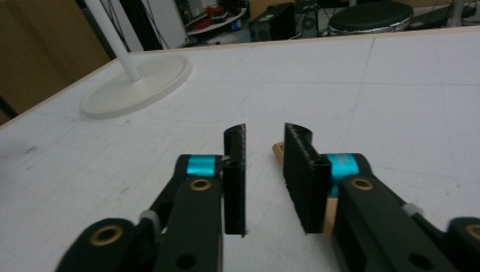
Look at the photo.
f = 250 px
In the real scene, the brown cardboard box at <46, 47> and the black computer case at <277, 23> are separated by 60.2 in, point to point.
